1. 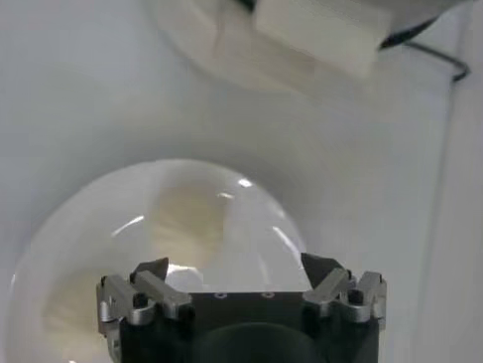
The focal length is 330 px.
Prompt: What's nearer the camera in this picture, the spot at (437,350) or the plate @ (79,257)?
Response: plate @ (79,257)

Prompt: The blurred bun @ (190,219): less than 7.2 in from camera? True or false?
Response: False.

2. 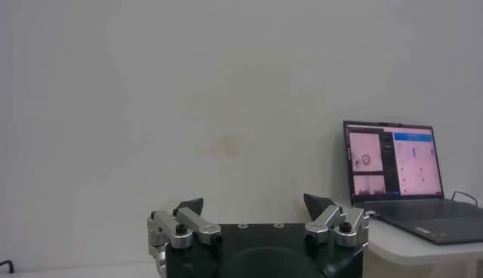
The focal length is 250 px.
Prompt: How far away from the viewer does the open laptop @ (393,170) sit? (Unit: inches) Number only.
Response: 30.2

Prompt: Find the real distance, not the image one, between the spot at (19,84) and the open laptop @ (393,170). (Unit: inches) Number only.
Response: 41.4

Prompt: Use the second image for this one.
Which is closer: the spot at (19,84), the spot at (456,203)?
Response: spot at (19,84)

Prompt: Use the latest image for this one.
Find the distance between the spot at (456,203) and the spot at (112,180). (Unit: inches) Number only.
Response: 38.7

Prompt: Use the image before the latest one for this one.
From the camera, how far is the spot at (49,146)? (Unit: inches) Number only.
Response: 12.1

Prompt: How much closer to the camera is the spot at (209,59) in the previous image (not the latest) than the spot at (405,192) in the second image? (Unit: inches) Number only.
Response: 15.5

